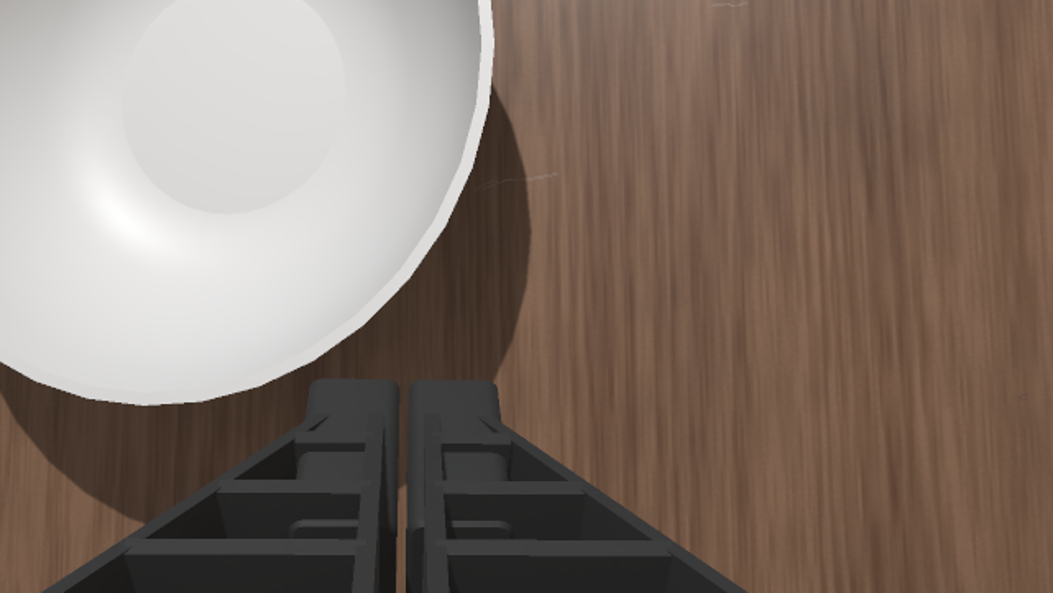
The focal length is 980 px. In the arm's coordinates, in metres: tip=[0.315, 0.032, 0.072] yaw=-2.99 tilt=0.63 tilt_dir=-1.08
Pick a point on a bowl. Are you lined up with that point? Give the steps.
Bowl: at (174, 86)
Going straight down, the gripper lands at: (533, 359)
Gap right in the image ≈ -0.108 m
Gap up in the image ≈ 0.077 m
Image right, in the arm's axes = (cos(yaw), sin(yaw)) = (cos(-2.99), sin(-2.99)) = (-0.989, -0.151)
Image up, in the arm's axes = (-sin(yaw), cos(yaw)) = (0.151, -0.989)
Move = gap right * image right + gap up * image up = -0.108 * (-0.989, -0.151) + 0.077 * (0.151, -0.989) = (0.118, -0.060) m
Goal = tip + move = (0.315, 0.032) + (0.118, -0.060) = (0.433, -0.028) m
Distance to move = sqrt(0.118^2 + (-0.060)^2) = 0.132 m
Lined up (within 0.02 m)? 0.132 >= 0.02, so no
